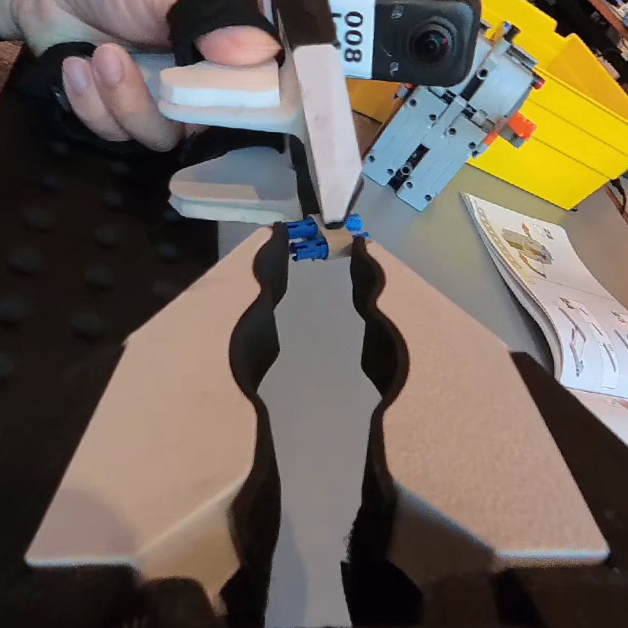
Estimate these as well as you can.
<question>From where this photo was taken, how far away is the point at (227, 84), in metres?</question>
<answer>0.170 m.</answer>
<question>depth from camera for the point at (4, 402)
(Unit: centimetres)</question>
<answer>16.6 cm.</answer>
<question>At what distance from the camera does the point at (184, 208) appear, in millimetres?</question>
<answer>201 mm.</answer>
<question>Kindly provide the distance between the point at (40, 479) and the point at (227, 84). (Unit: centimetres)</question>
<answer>13.3 cm.</answer>
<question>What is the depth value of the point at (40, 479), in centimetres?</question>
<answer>7.5 cm.</answer>
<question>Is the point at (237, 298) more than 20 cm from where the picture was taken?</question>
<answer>No.</answer>
